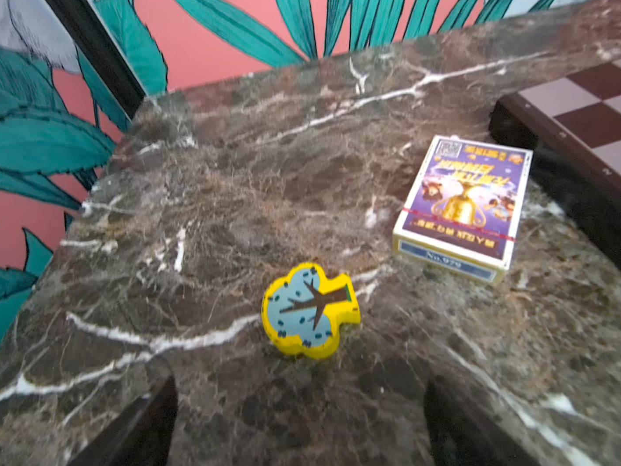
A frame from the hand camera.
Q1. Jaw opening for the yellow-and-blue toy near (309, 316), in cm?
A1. Close to 4.8 cm.

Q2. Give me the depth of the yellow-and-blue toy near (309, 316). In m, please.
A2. I'd say 0.163 m.

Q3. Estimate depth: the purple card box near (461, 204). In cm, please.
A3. That's 17.8 cm.

